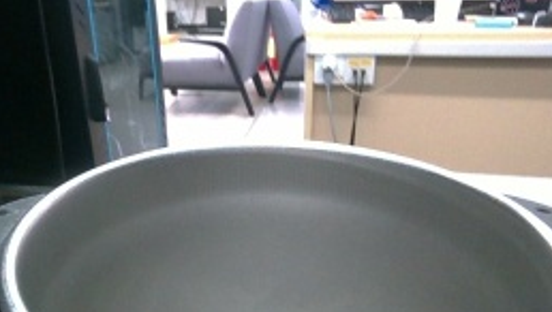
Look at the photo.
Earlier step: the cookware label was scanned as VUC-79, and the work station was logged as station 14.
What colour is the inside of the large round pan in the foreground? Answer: Dark grey
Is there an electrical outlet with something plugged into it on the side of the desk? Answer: Yes, there is.
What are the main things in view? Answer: A large round pan, cushioned chairs, a desk or counter with items on top, and a power outlet with cables.
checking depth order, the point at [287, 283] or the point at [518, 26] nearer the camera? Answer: The point at [287, 283] is nearer the lens.
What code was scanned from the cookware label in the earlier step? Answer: The cookware label was scanned as VUC-79.
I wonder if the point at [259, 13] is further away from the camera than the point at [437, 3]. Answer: yes
